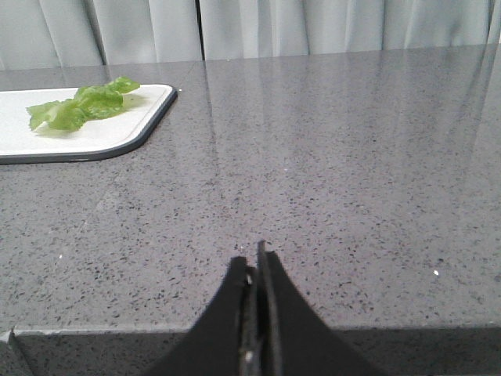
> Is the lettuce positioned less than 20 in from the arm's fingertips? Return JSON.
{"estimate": true}
